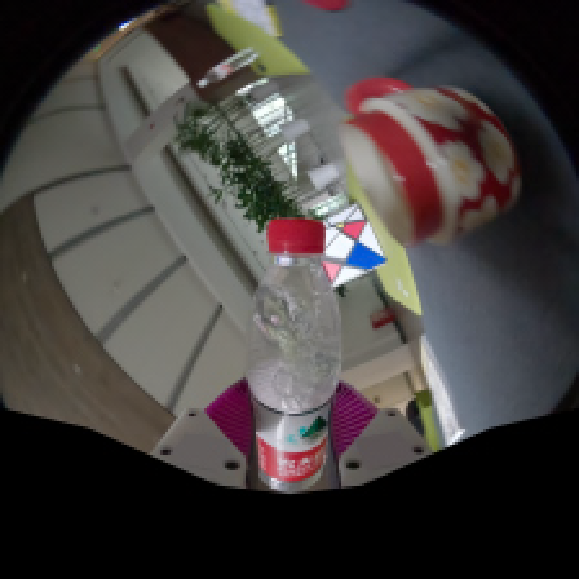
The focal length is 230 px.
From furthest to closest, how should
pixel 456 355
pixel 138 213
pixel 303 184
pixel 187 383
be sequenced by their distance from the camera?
pixel 303 184, pixel 138 213, pixel 187 383, pixel 456 355

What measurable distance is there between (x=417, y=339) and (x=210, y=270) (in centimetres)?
416.1

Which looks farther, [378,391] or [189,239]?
[378,391]

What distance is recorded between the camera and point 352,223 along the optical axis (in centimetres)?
69.3

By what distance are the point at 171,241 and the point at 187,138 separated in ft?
6.304

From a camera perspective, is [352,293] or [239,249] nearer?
[239,249]

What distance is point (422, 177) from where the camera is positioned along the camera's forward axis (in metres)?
0.087

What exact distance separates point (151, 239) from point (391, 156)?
13.175 feet

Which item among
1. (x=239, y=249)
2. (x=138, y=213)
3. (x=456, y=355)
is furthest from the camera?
(x=239, y=249)

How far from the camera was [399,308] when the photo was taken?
408.1 centimetres

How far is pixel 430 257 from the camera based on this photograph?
0.290 metres

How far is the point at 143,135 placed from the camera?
2.812 m

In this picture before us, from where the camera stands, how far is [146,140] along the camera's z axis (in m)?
2.874

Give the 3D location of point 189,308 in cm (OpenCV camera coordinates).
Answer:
(-169.0, 33.9, 356.1)

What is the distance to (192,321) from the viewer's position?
137.82 inches

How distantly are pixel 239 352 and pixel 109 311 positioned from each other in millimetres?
2709

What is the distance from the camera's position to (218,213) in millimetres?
5616

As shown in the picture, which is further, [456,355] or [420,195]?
[456,355]

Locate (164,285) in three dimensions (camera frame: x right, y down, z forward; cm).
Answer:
(-199.2, -5.0, 319.3)

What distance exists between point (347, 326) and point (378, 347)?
1.226 metres

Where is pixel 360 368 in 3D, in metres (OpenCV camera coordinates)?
(1.534, 1.727, 4.541)

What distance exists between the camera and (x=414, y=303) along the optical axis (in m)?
0.559

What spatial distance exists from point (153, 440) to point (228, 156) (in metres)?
4.103
